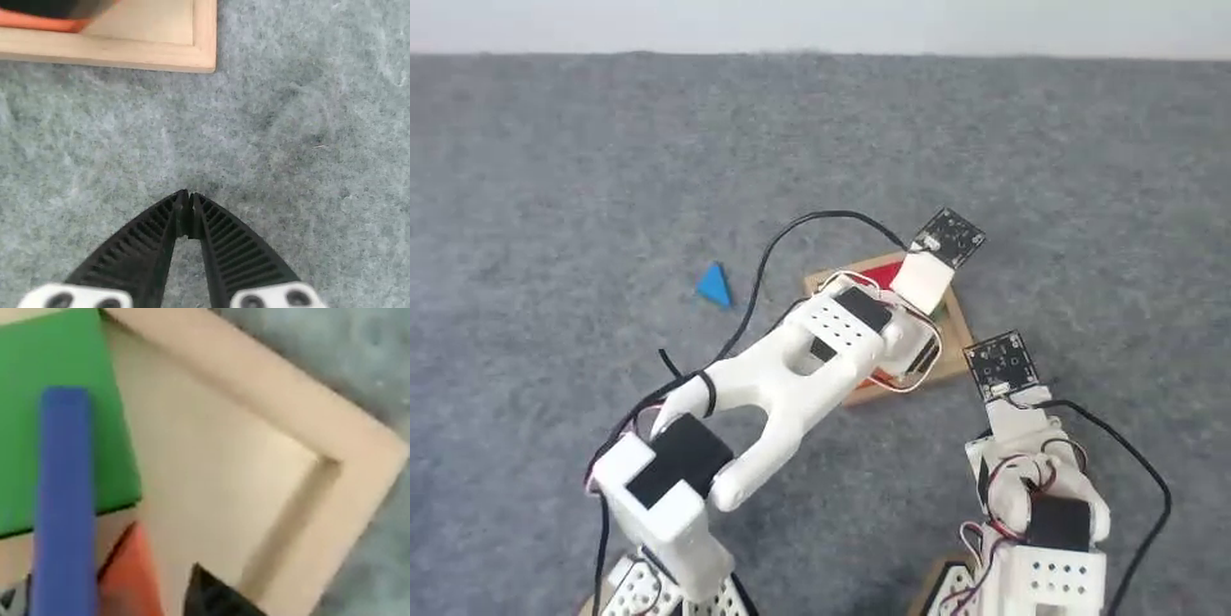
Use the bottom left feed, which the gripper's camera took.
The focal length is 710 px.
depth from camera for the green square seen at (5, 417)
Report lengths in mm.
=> 124
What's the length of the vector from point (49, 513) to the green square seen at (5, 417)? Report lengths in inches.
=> 1.1
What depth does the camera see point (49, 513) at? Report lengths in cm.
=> 10.4
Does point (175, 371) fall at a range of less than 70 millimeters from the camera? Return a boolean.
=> False
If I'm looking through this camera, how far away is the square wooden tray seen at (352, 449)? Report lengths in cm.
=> 13.4
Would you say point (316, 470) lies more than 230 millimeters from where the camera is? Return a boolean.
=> False
